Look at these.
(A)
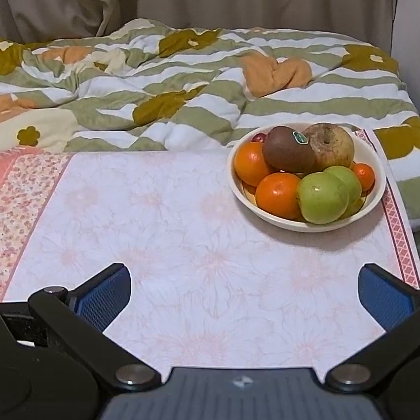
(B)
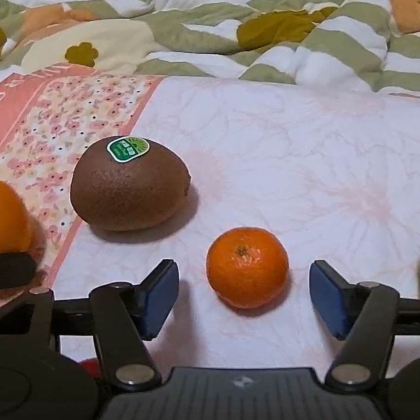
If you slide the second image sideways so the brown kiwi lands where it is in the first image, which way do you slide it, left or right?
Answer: right
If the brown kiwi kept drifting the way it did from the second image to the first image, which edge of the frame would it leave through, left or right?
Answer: right
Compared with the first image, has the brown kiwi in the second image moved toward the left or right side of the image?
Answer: left
